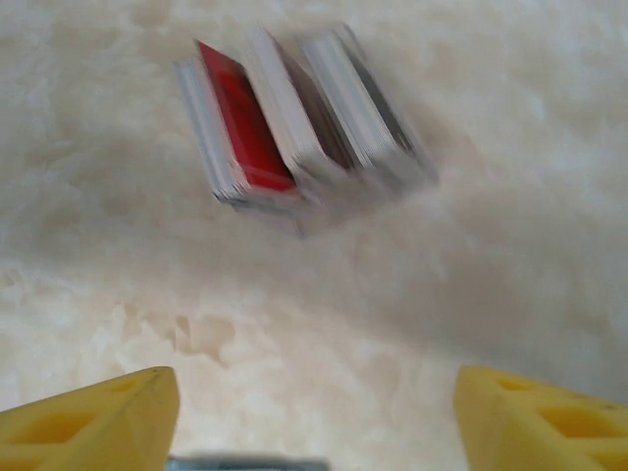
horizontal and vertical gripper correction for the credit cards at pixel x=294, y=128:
Left 0.9 cm / up 4.0 cm
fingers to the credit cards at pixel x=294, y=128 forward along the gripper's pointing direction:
12.4 cm
